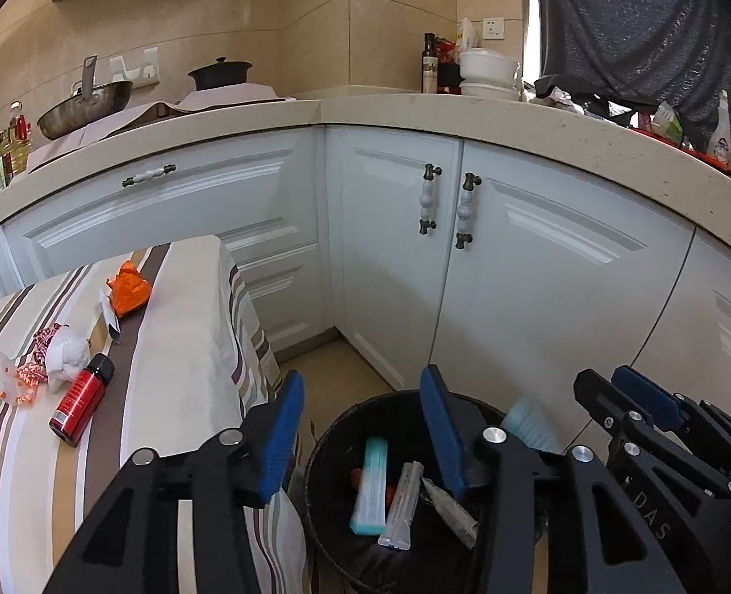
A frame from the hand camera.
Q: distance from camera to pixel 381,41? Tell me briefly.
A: Approximately 66.0 centimeters.
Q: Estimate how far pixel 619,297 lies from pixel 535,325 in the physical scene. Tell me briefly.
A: 14.1 centimeters
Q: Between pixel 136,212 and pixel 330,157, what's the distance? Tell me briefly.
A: Best guess: 46.5 centimeters.
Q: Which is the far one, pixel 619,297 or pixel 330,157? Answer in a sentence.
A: Pixel 330,157 is farther.
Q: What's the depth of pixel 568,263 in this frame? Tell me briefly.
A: Estimated at 32.9 centimeters.
